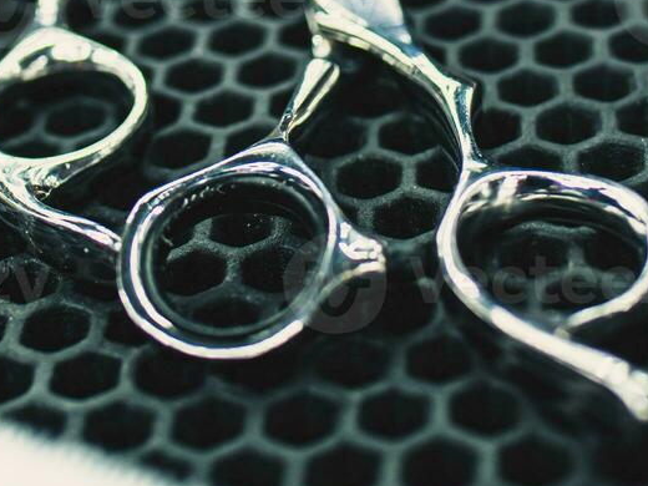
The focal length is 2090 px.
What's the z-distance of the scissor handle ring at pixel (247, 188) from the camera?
about 14.8 inches

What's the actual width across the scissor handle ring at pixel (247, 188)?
about 1.3 inches

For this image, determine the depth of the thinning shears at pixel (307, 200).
about 14.6 inches

